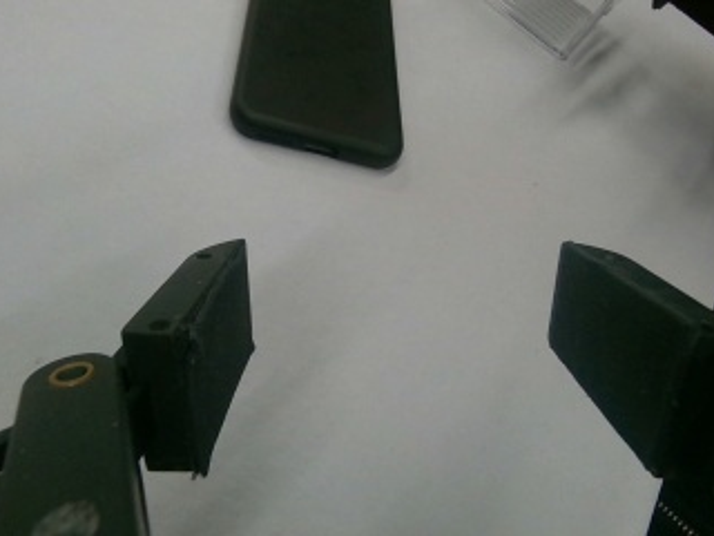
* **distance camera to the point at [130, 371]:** 7 cm
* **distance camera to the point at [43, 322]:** 14 cm
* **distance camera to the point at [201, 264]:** 9 cm
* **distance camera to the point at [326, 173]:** 21 cm
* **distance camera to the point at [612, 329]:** 9 cm
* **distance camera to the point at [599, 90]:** 33 cm
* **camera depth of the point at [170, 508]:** 13 cm
